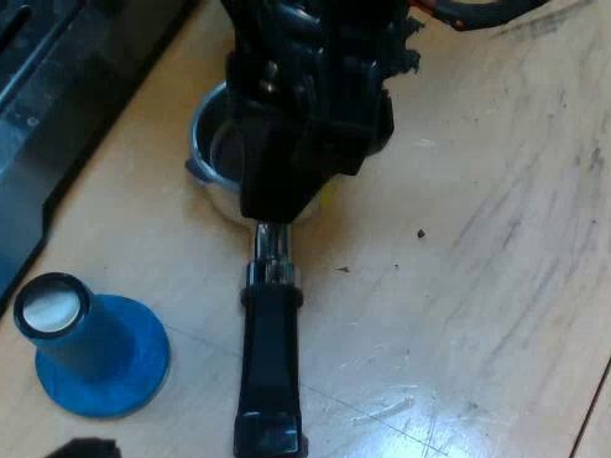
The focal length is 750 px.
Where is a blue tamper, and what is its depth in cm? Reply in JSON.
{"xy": [97, 347], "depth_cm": 26.5}
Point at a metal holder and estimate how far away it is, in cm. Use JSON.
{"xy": [267, 359], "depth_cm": 29.3}
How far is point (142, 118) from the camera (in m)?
0.35
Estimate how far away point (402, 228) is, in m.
0.34
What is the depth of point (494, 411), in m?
0.32
